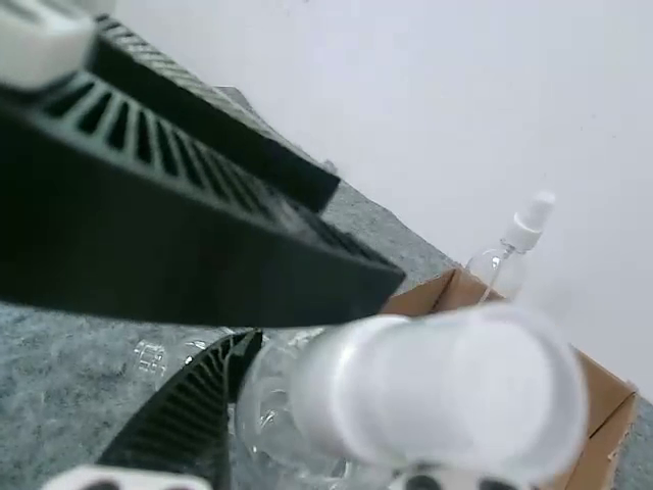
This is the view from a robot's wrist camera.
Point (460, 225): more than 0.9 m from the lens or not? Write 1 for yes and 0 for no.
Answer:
0
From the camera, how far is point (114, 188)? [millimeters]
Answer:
Close to 49 mm.
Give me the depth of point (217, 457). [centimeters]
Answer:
Maybe 8.3 cm.
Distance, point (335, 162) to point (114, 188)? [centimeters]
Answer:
That's roughly 57.3 cm.
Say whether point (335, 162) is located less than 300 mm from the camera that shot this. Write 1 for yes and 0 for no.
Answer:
0
